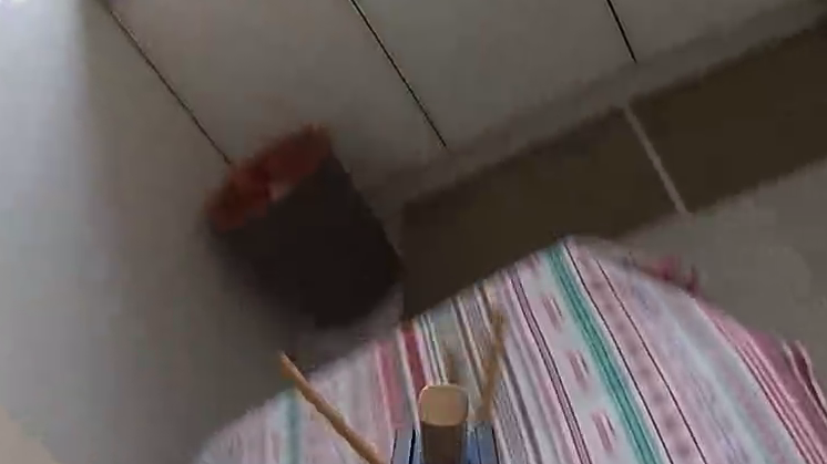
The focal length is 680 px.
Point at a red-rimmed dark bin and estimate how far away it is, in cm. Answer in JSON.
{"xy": [293, 215], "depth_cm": 109.8}
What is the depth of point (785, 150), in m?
1.00
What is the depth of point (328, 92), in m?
1.25
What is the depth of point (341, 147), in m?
1.33
